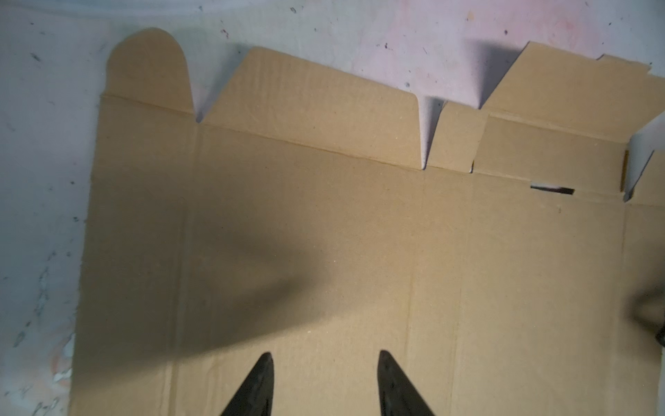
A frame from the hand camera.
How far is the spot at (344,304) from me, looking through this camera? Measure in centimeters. about 14.8 cm
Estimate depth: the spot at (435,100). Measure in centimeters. about 16.2 cm
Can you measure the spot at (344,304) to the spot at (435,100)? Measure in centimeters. about 14.4 cm
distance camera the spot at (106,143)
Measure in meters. about 0.119 m
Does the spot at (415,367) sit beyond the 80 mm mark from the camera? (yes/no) yes
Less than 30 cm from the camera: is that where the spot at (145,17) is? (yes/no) yes
